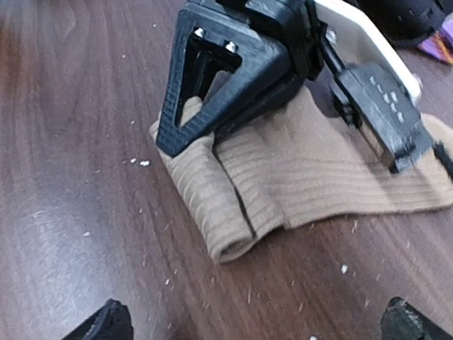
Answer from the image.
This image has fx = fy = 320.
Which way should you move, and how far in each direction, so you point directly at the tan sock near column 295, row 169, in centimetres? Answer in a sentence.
Slide 2.4 centimetres to the right and 0.3 centimetres up.

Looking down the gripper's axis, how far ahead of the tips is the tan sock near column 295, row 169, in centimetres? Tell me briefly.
The tan sock near column 295, row 169: 10.3 centimetres.

